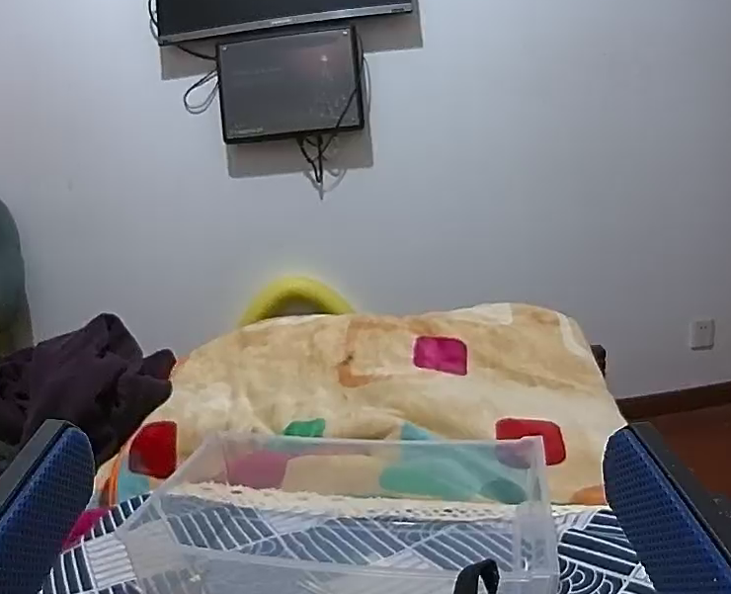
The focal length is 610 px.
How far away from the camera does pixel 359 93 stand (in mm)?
1569

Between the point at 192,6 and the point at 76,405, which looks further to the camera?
the point at 192,6

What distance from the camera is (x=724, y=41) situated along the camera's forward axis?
1.538 metres

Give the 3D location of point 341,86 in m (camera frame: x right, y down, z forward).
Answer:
(-0.063, -0.559, 1.561)

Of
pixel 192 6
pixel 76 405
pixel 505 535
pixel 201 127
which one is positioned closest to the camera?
pixel 505 535

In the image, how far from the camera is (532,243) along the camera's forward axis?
5.610ft

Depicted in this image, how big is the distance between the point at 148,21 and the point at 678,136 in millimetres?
1622

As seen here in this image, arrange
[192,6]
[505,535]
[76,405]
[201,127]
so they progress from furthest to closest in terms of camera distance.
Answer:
[201,127]
[192,6]
[76,405]
[505,535]

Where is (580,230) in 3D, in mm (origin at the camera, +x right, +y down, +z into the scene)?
(625, -187, 1696)

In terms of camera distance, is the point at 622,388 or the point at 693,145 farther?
the point at 622,388

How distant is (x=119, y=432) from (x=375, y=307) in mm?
1005

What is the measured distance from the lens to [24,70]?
164.4 centimetres

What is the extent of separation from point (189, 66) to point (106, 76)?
0.896 feet

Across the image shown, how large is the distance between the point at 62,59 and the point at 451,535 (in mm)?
1815

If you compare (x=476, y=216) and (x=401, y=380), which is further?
(x=476, y=216)

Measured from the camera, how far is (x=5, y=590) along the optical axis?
74 mm

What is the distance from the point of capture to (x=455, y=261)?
1732 mm

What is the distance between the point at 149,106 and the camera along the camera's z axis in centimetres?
166.2

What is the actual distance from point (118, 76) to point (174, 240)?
1.747 ft

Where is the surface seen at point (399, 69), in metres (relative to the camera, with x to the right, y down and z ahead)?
(0.097, -0.628, 1.613)

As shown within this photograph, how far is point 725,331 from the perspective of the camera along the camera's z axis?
175.3cm

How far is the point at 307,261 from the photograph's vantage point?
1.749 m

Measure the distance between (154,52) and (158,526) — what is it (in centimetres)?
160.5
